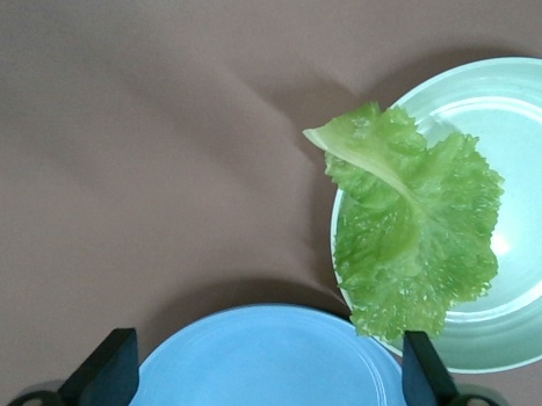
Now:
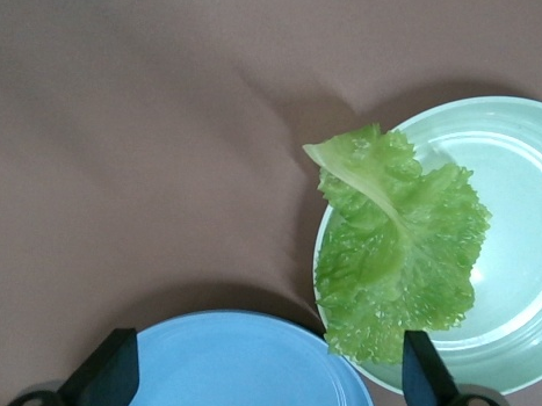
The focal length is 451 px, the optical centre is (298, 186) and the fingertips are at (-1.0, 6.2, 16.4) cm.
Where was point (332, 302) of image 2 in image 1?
[354, 283]
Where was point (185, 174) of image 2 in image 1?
[195, 177]
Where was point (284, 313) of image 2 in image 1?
[310, 302]
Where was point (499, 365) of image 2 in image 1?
[532, 330]
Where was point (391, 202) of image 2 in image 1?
[400, 178]
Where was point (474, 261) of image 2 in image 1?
[492, 228]
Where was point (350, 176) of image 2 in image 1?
[354, 156]
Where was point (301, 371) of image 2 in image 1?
[334, 358]
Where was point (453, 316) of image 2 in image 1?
[478, 285]
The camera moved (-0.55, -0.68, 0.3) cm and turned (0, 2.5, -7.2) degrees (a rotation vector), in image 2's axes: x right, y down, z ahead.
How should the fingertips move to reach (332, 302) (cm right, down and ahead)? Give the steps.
Same point in image 1: (354, 283)
Lens distortion: small
Without the rotation = (354, 283) rotated by (0, -2.5, 7.2) degrees = (322, 288)
Disparity in y = 288 - 302 = -14 px
Pixels from centre = 288 - 186 = 102 px
Depth = (focal length * move down - pixels from centre * move ahead) / disparity = (451 * (-0.68) - 102 * 0.3) / (-14) = (-306.68 - 30.6) / (-14) = -337.28 / (-14) = 24.1 cm
Right of the camera = (x - centre x) * depth / focal length = (332 - 298) * 24.1 / 451 = 1.8 cm
Down from the camera = (y - centre y) * depth / focal length = (302 - 186) * 24.1 / 451 = 6.2 cm
Offset = (right, down, depth) - fingertips = (1.8, 6.2, 24.1) - (-1.0, 6.2, 16.4) = (2.8, 0.0, 7.7) cm
Would closing now pinch that exact spot? no
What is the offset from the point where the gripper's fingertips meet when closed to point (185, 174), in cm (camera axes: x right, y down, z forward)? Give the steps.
Same point in image 1: (195, 177)
Lens distortion: small
Without the rotation = (195, 177) rotated by (0, -2.5, 7.2) degrees = (176, 163)
Disparity in y = 163 - 174 = -11 px
Pixels from centre = 163 - 186 = -23 px
Depth = (focal length * move down - pixels from centre * move ahead) / disparity = (451 * (-0.68) - (-23) * 0.3) / (-11) = (-306.68 - (-6.9)) / (-11) = -299.78 / (-11) = 27.3 cm
Right of the camera = (x - centre x) * depth / focal length = (185 - 298) * 27.3 / 451 = -6.8 cm
Down from the camera = (y - centre y) * depth / focal length = (174 - 186) * 27.3 / 451 = -0.7 cm
Offset = (right, down, depth) - fingertips = (-6.8, -0.7, 27.3) - (-1.0, 6.2, 16.4) = (-5.8, -6.9, 10.9) cm
Would closing now pinch that exact spot? no
